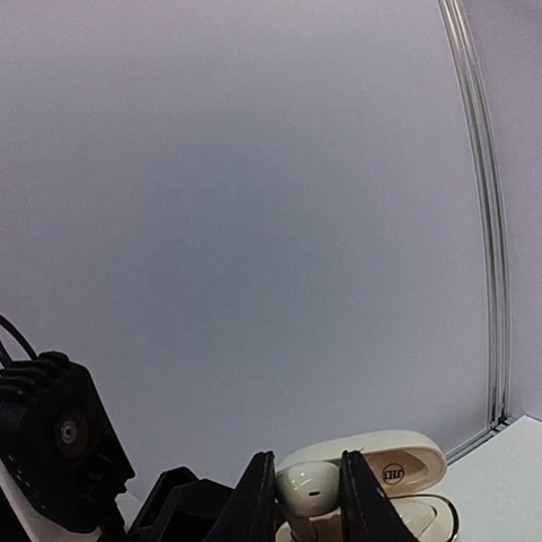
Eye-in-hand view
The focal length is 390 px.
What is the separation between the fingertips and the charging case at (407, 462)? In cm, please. 2.8 cm
